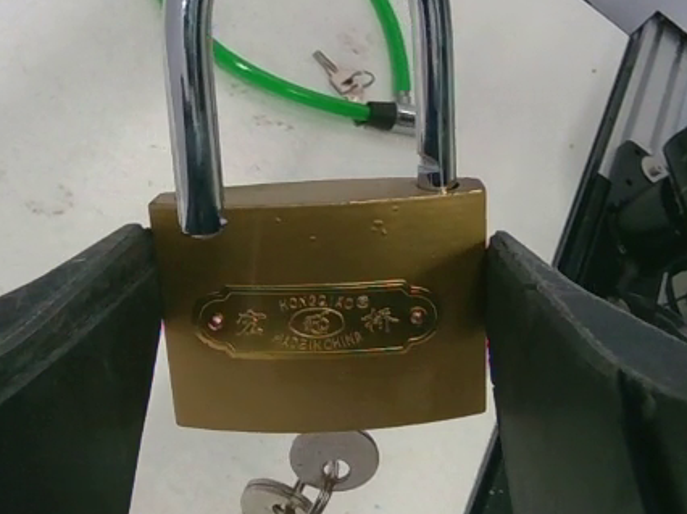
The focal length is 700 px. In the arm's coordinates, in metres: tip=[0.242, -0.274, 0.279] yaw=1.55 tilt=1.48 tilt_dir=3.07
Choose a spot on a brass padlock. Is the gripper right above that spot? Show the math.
Brass padlock: at (316, 271)
Going straight down, the gripper lands at: (320, 242)
Offset right in the image ≈ -0.005 m
Offset up in the image ≈ -0.010 m
Image right, in the arm's axes = (cos(yaw), sin(yaw)) = (cos(1.55), sin(1.55)) = (0.021, 1.000)
Image up, in the arm's axes = (-sin(yaw), cos(yaw)) = (-1.000, 0.021)
Move = offset right · image right + offset up · image up = -0.005 · (0.021, 1.000) + (-0.010) · (-1.000, 0.021) = (0.010, -0.005) m
Target = tip + move = (0.242, -0.274) + (0.010, -0.005) = (0.252, -0.279) m
Distance to move = √(0.010² + (-0.005)²) = 0.011 m
Lined up (within 0.02 m)? 0.011 < 0.02, so yes
